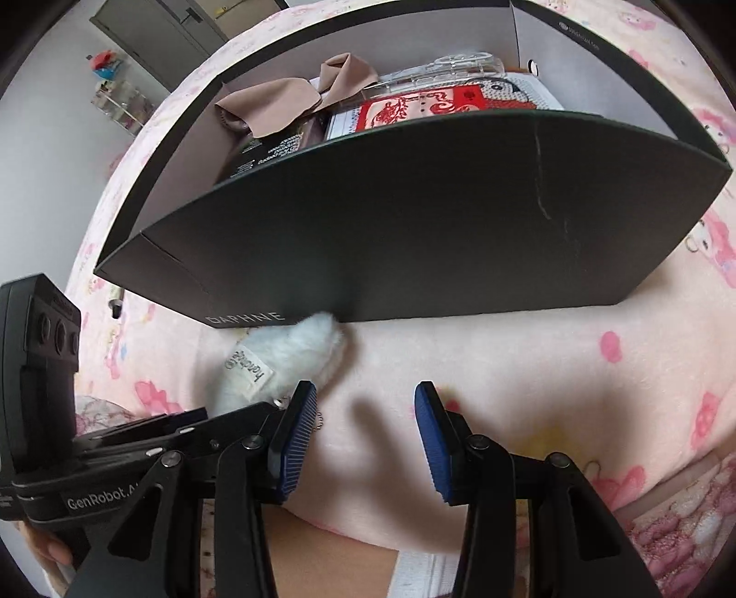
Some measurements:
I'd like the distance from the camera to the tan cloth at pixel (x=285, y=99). 186 mm
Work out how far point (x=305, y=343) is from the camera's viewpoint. 136 mm
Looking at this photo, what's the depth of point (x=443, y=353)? 135 mm
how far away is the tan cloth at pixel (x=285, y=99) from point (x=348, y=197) 204 mm
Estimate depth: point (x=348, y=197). 69 mm
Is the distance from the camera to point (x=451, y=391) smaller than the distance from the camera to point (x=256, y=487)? no
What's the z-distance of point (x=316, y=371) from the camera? 139 mm
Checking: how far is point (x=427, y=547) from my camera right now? 109 mm
